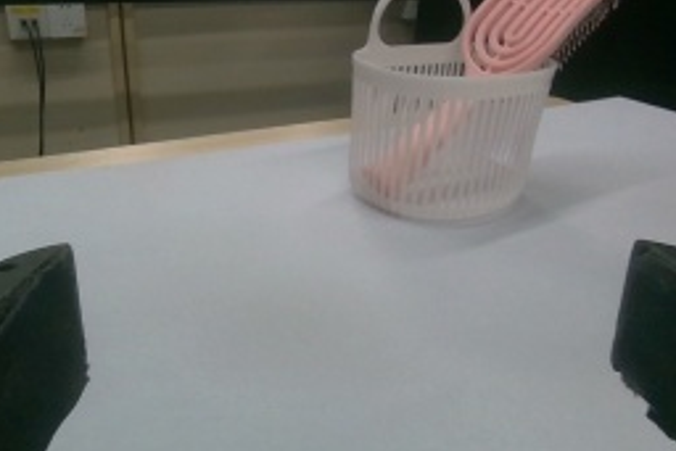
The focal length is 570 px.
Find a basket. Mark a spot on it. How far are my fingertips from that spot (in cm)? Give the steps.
Where the fingertips would meet: pixel (342, 262), depth ≈ 11.2 cm
Basket: pixel (444, 125), depth ≈ 32.7 cm
Forward = object depth − fingertip depth = 32.7 − 11.2 = 21.5 cm
Right of the fingertips ≈ 7.9 cm
Down from the fingertips ≈ -6.6 cm
Distance = √(forward² + right² + down²) = √(21.5² + 7.9² + (-6.6)²) = 23.8 cm
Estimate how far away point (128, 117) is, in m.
1.48
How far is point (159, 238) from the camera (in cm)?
33.1
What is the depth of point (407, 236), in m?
0.35
